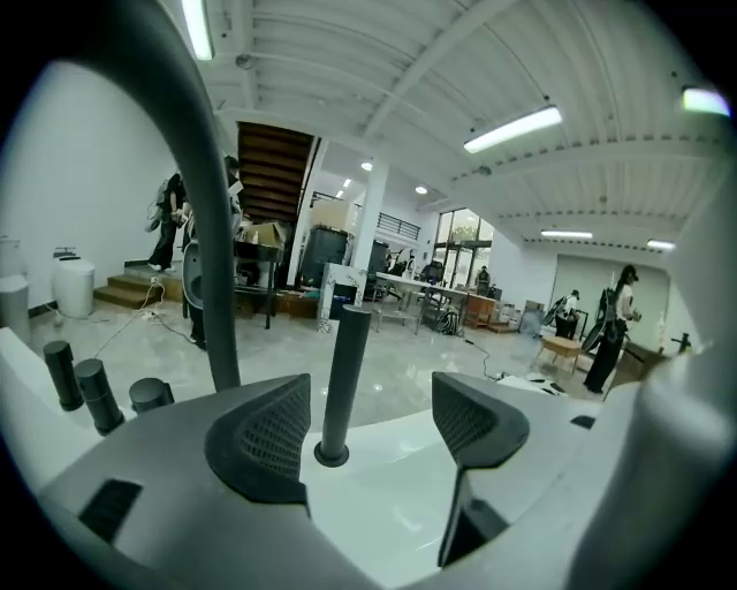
The range from the camera to point column 320, row 363 is 1.33 m.
The vector from point column 316, row 345 to point column 443, row 257 has a length of 5.14 m.
The camera is separated from point column 316, row 345 by 1.62 m.
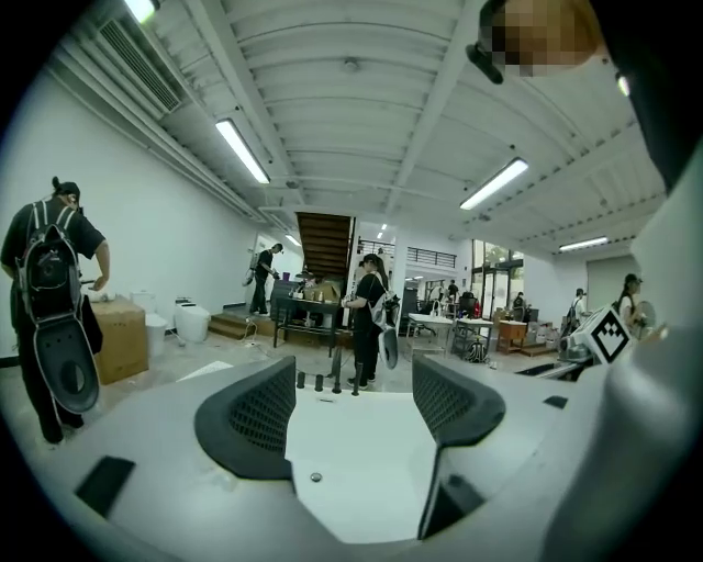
The range from the camera to point column 280, row 351 is 2.36 m.
The vector from point column 333, row 179 to point column 280, row 351 has a length of 2.72 m.
The camera is separated from point column 333, row 179 by 2.12 m.
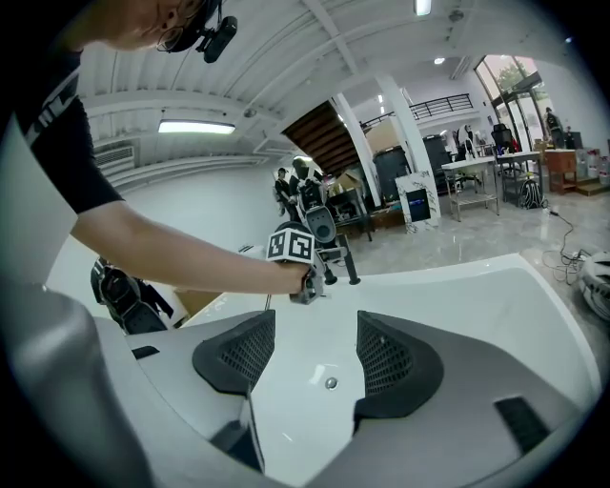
The range from the camera to point column 218, row 196 is 2.78 m.
The vector from point column 307, row 311 to point column 390, row 214 has a length of 2.34 m.
The camera is separated from point column 213, row 160 by 2.31 m.
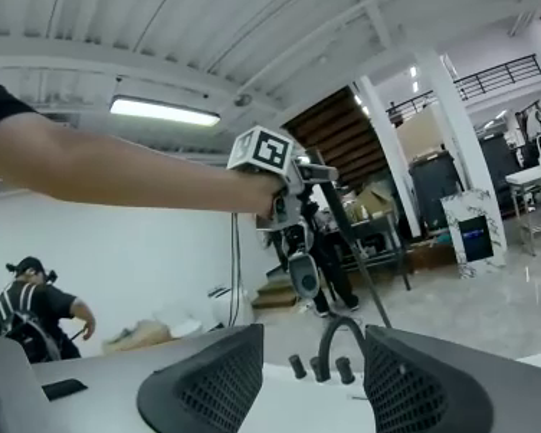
The range from the camera to point column 130, row 298 is 2.41 m.
The vector from point column 271, row 308 to point column 268, row 301 has a length of 0.12 m.
The camera is separated from point column 377, row 262 by 2.24 m.
